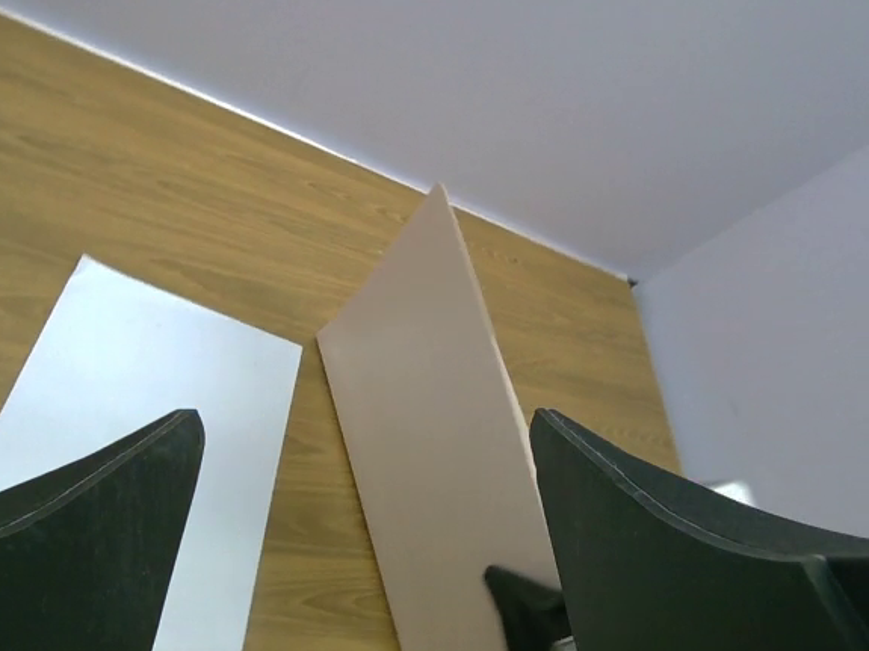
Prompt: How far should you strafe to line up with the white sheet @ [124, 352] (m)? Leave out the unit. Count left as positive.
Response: +0.211

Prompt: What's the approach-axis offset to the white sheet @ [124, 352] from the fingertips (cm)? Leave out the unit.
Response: 22.9

